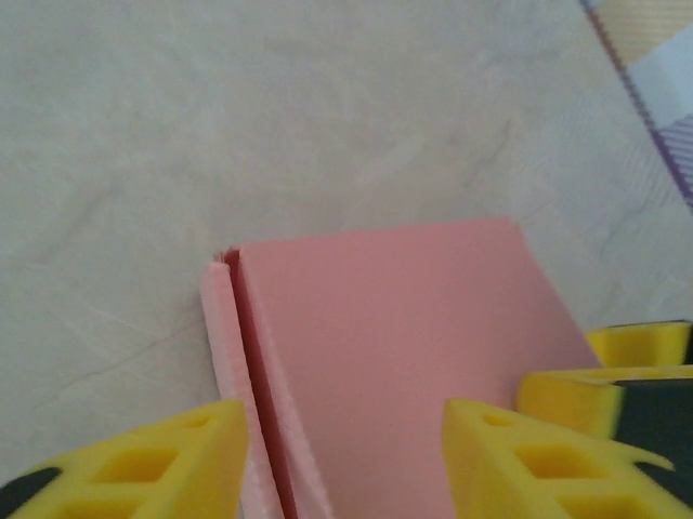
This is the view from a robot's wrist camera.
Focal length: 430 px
depth of the surface at (83, 424) (millimeters): 140
the box at (401, 346) depth value (millimeters): 148
d(the box at (401, 346), the surface at (23, 98)) (millimeters): 172
